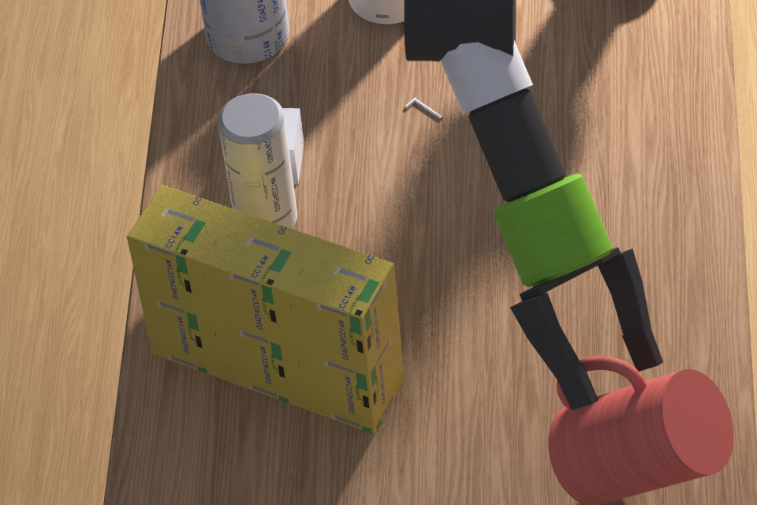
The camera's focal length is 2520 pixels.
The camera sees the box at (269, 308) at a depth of 190 centimetres.
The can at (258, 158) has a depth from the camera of 201 centimetres.
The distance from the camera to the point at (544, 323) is 182 centimetres.
